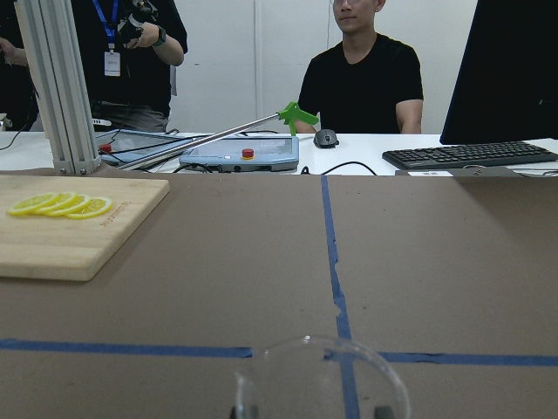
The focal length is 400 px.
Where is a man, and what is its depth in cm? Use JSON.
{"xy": [363, 85], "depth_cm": 158.0}
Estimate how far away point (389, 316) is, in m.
0.35
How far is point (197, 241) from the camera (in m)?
0.46
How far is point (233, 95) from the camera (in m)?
2.47
